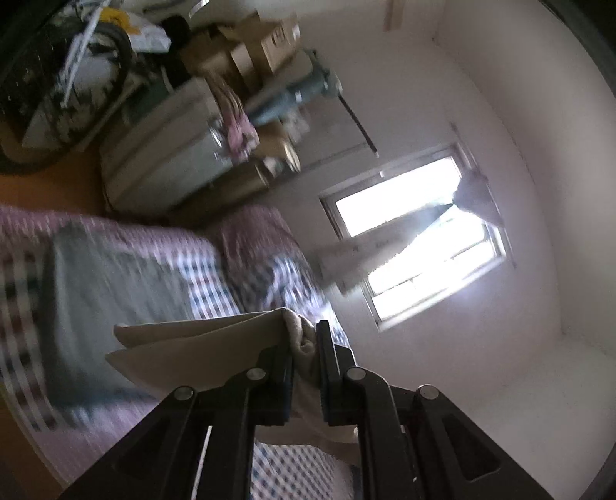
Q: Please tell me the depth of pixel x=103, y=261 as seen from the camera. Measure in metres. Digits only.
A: 0.276
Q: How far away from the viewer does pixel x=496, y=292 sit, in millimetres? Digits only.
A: 1318
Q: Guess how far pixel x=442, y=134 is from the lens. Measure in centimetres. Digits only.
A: 130.5
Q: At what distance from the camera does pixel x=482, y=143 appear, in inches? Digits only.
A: 49.4
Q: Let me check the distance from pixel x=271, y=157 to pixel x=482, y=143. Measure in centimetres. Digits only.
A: 160.6
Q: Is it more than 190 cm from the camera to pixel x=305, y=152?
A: No.
